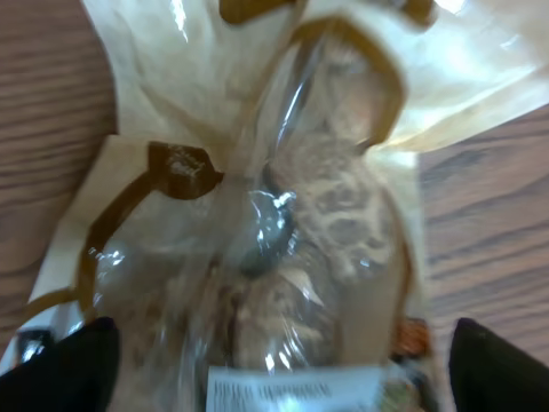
<question>Estimate depth: point x=68, y=254. No need to be exact.</question>
<answer>12cm</answer>
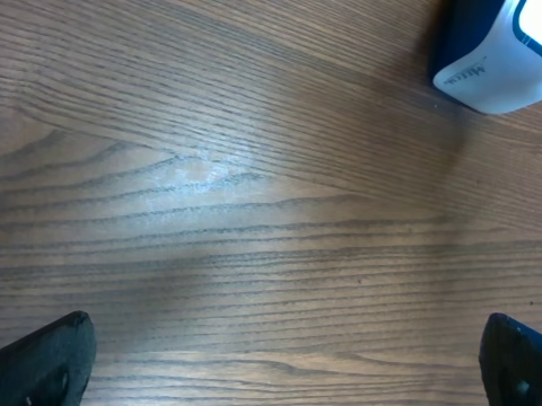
<question>Estimate depth: point x=426, y=120. No need to be exact.</question>
<answer>30cm</answer>
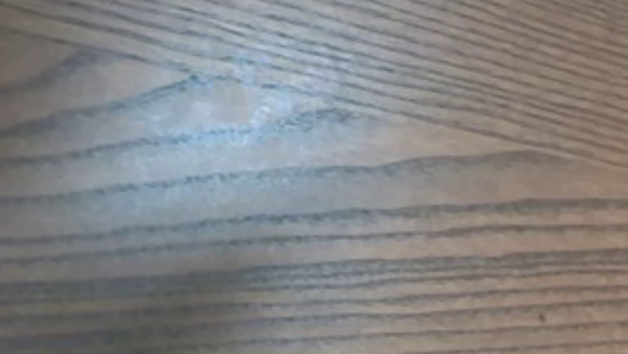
<question>Estimate depth: point x=162, y=175. No need to be exact.</question>
<answer>23cm</answer>
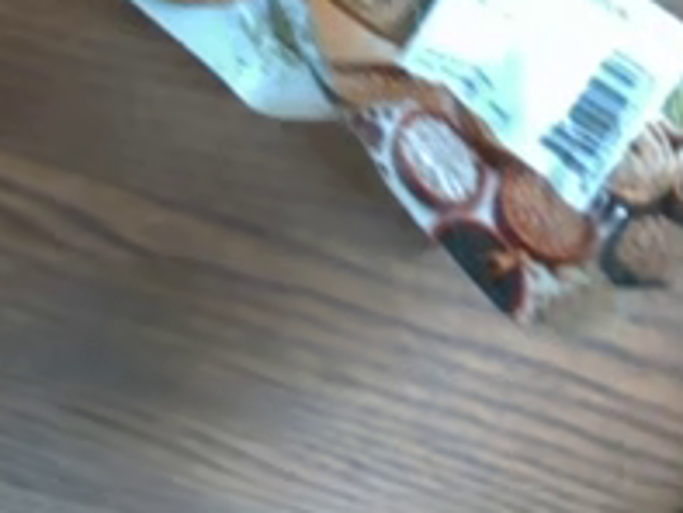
<question>Estimate depth: point x=324, y=376. No need to be exact.</question>
<answer>28cm</answer>
